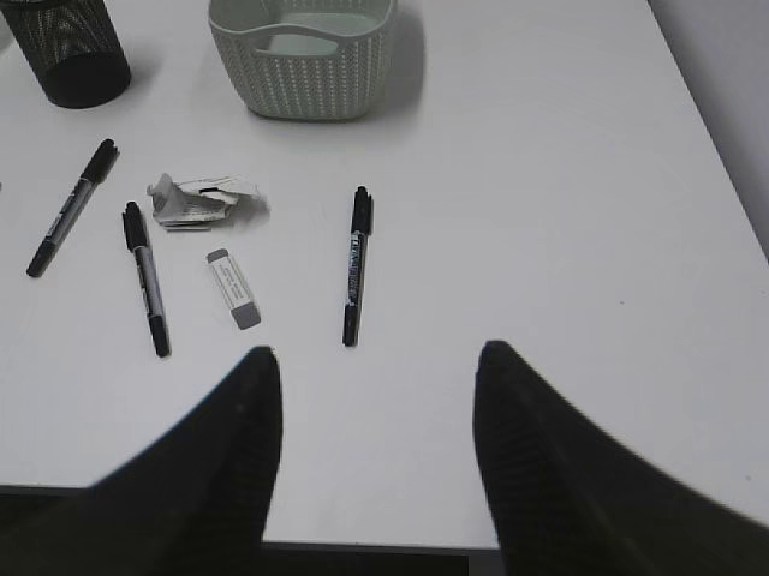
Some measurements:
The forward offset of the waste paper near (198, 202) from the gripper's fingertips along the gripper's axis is 32.7 cm.
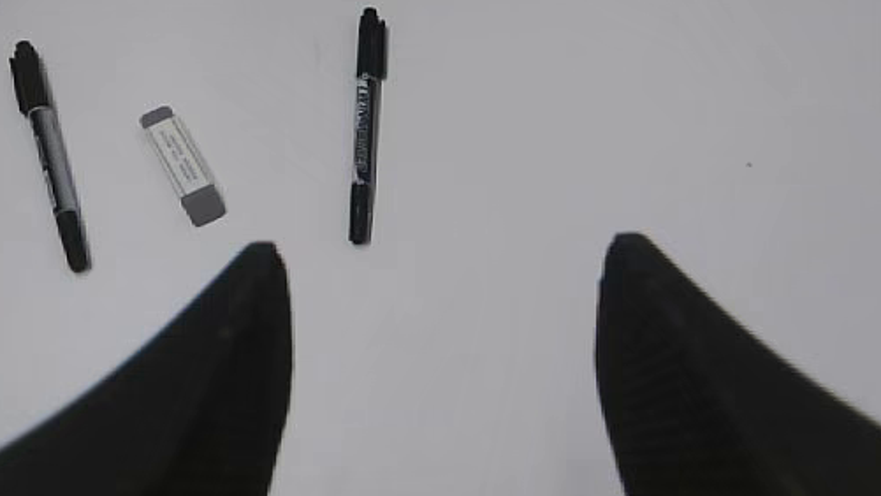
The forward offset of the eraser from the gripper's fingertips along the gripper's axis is 24.8 cm.
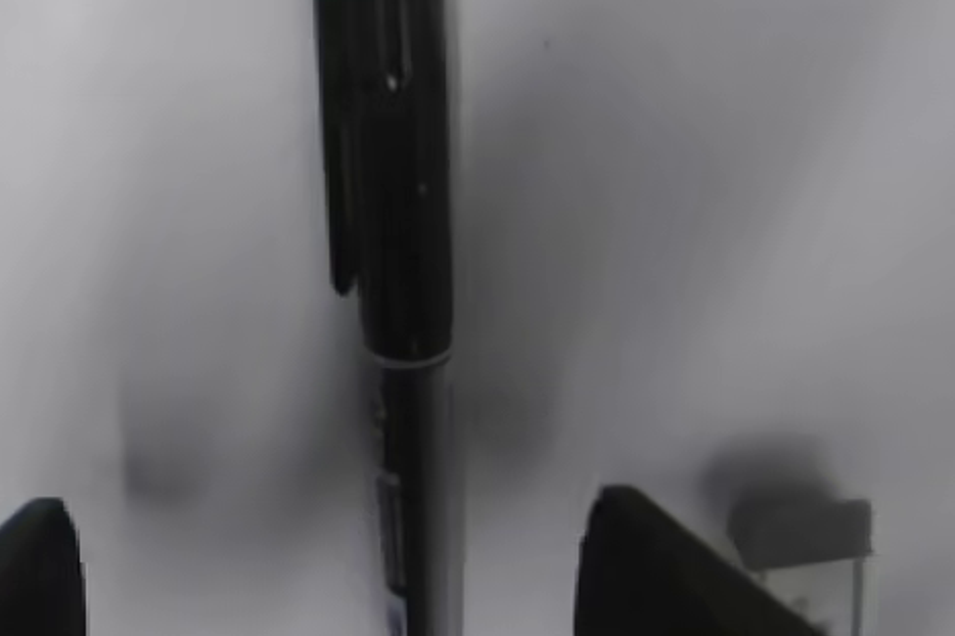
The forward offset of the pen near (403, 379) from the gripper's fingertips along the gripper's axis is 0.7 cm.
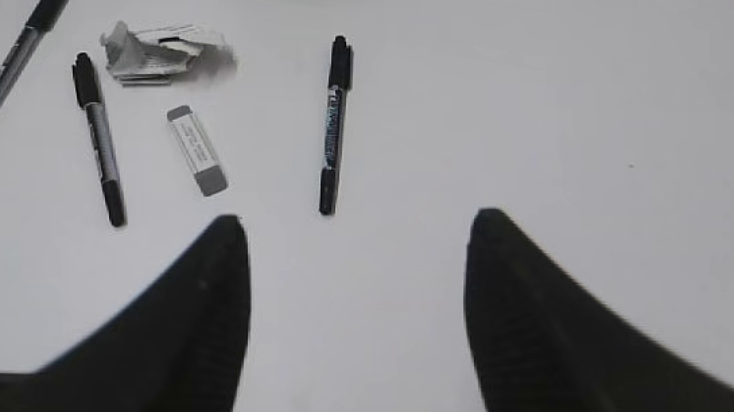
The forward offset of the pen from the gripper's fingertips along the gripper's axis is 27.6 cm.
